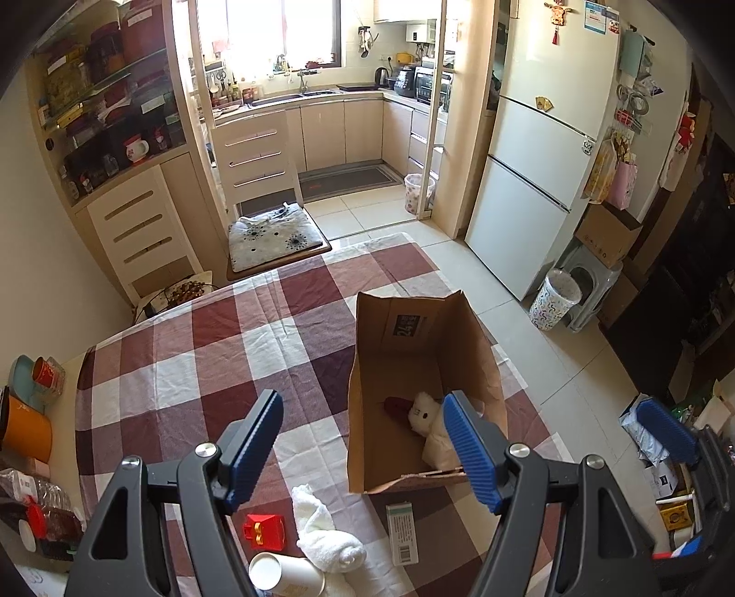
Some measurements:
How much is the distance from the bag near (x=414, y=358) to the checked bench near (x=184, y=368)? Roughly is fine. about 17 inches
What depth would a depth sensor at the camera report for the plush toy near (x=430, y=425)? Roughly is fine. about 14 inches
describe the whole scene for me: Two dark gripper arms with blue pads reach over a table with a checked cloth, where an open cardboard box holds a soft toy. A small red item, a white cup, a white cloth and a small flat box sit near the front edge. Behind the table is a bright kitchen with a white fridge on the right.
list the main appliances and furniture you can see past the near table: A fridge, kitchen cabinets, a sink counter, chairs and a shelving unit.
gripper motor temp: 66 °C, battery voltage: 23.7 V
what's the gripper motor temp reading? 66 °C
How far apart are the spot at pixel (x=439, y=463) and the plush toy near (x=430, y=425) in real space, point to point? Roughly is fine. about 2 inches
Estimate depth: the bag near (x=414, y=358). Roughly is fine. about 18 inches
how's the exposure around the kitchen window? Overexposed, mostly blown out to white.
